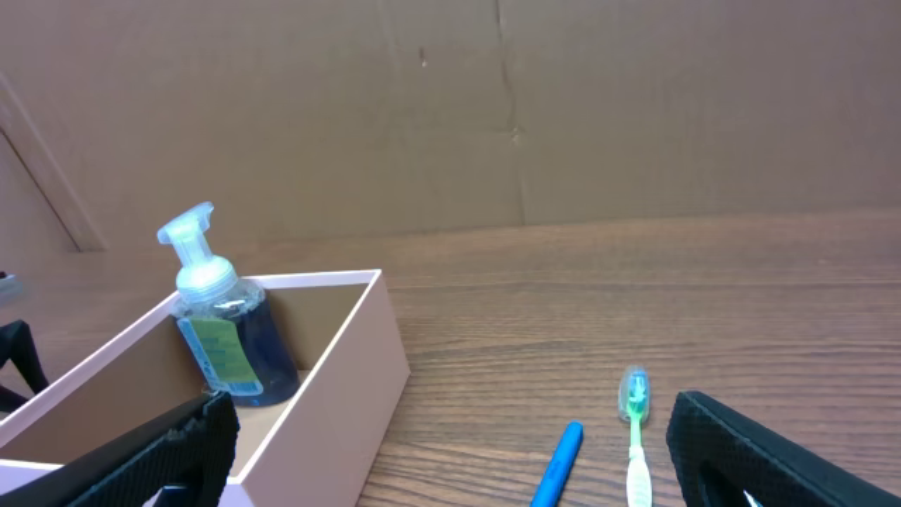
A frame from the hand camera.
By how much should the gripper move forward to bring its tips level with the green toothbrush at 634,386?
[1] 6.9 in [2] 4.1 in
1
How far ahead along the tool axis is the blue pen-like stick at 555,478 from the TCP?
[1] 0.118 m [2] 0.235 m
1
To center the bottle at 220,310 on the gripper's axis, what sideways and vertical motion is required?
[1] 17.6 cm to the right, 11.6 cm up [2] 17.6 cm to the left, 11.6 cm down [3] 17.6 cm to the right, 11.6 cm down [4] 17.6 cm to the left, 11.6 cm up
2
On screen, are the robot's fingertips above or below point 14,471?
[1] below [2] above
2
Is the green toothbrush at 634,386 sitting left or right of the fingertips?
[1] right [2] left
1
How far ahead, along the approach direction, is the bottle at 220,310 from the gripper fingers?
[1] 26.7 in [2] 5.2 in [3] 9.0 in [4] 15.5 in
3
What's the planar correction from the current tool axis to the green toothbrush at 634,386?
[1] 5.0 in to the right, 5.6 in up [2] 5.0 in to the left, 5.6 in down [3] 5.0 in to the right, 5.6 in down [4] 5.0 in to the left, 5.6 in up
3
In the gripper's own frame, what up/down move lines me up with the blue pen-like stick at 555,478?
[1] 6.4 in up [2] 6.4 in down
2
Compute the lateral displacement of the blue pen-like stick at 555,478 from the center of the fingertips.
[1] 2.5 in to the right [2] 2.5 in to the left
1
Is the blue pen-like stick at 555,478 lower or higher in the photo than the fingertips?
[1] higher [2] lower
2
